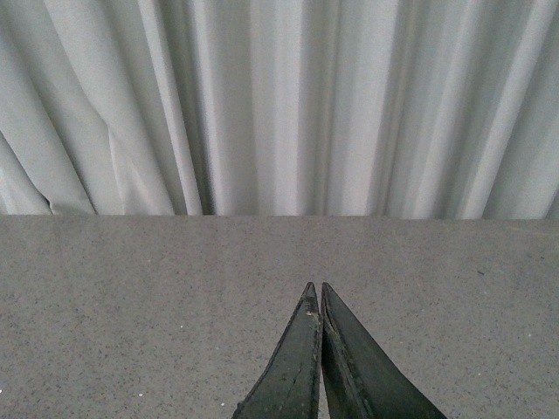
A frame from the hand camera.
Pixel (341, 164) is 8.8 centimetres above the table.
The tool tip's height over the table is 27.8 centimetres.
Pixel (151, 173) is 8.6 centimetres above the table.
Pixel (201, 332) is 0.0 centimetres above the table.
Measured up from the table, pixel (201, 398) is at 0.0 centimetres.
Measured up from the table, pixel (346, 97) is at 21.4 centimetres.
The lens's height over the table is 34.8 centimetres.
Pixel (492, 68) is 26.2 centimetres above the table.
